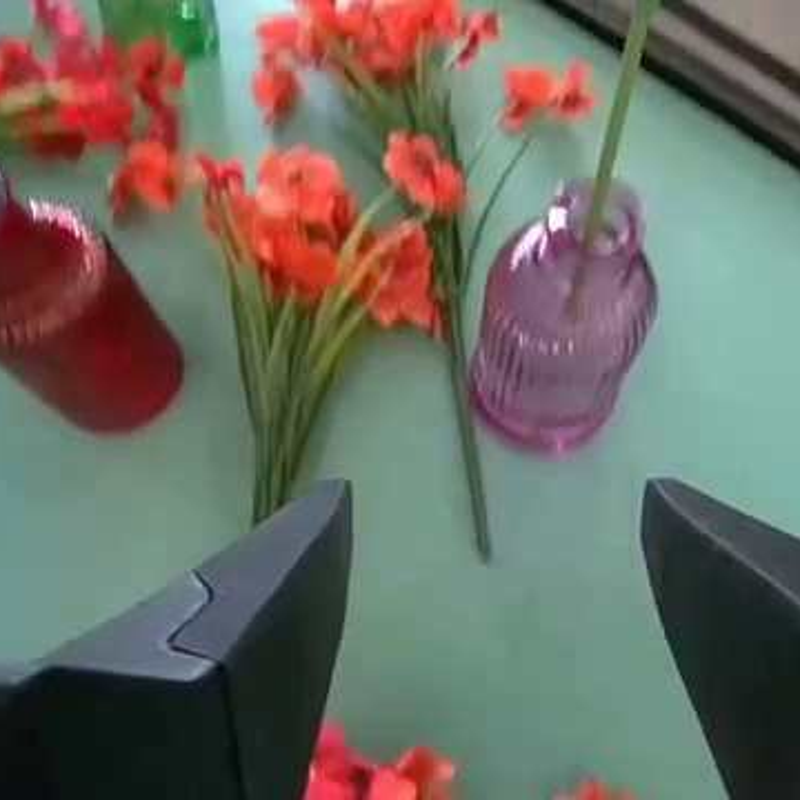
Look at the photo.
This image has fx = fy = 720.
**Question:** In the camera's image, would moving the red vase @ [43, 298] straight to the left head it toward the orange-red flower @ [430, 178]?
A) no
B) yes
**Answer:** A

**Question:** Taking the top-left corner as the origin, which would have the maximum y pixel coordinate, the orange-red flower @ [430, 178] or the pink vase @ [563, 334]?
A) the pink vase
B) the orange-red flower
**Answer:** A

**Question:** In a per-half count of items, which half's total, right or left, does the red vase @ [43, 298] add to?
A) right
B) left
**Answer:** B

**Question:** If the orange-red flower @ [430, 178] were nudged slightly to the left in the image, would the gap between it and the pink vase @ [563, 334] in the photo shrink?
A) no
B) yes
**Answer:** A

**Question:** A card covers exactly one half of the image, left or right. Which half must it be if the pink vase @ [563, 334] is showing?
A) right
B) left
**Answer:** B

